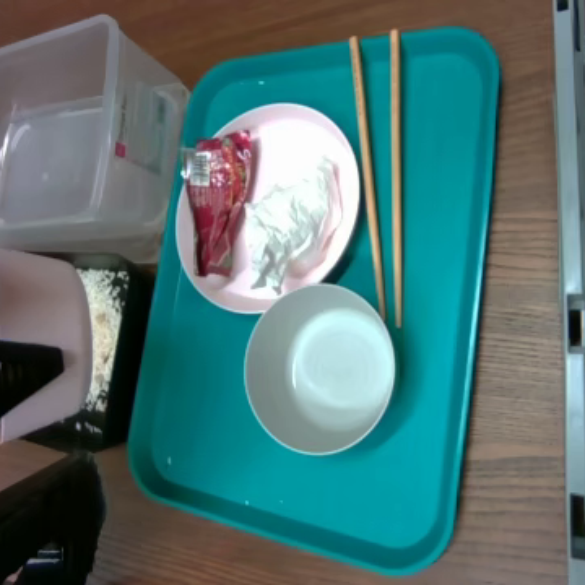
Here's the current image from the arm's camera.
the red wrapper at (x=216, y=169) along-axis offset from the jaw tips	0.408 m
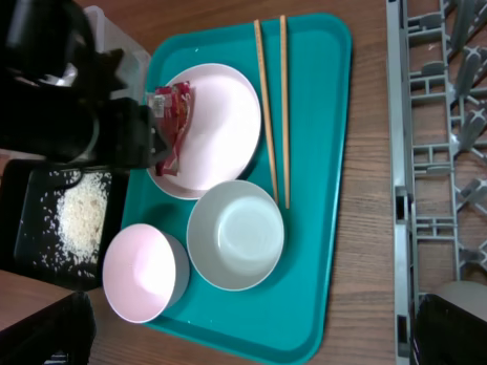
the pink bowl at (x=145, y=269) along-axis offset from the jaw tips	0.306 m
